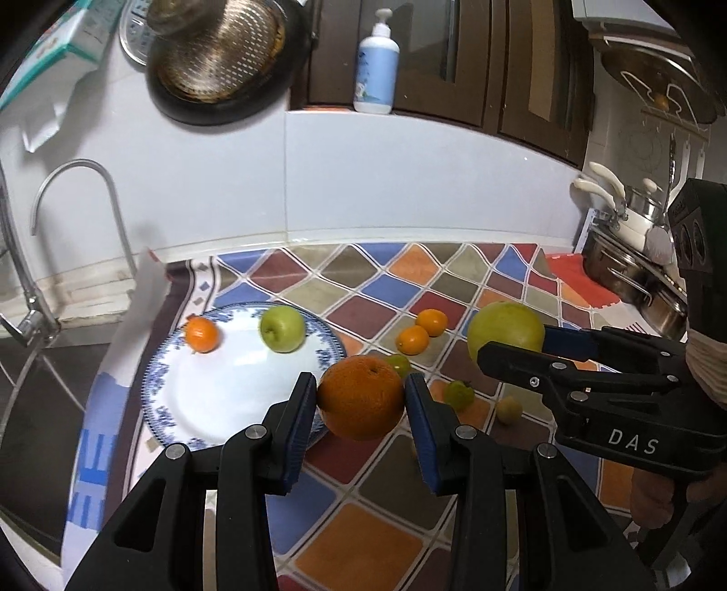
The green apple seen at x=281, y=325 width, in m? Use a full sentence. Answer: A gripper closing on the green apple seen at x=281, y=325 needs an opening of about 0.047 metres.
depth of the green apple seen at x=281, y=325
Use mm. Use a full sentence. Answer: The distance between the lens and the green apple seen at x=281, y=325 is 267 millimetres.
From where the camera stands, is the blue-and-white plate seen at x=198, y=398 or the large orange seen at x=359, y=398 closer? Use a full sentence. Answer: In this photo, of the blue-and-white plate seen at x=198, y=398 and the large orange seen at x=359, y=398, the one closer to the camera is the large orange.
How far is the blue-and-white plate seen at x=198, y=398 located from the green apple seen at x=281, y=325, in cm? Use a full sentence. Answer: Between the blue-and-white plate seen at x=198, y=398 and the green apple seen at x=281, y=325, the distance is 11.3 centimetres.
